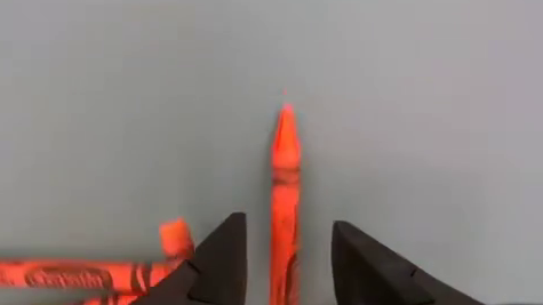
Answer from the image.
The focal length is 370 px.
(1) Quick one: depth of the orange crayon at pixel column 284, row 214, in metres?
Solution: That's 0.110 metres.
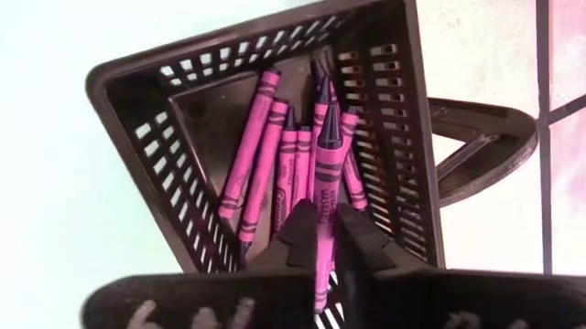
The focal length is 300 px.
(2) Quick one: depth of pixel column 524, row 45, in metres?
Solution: That's 1.016 metres.
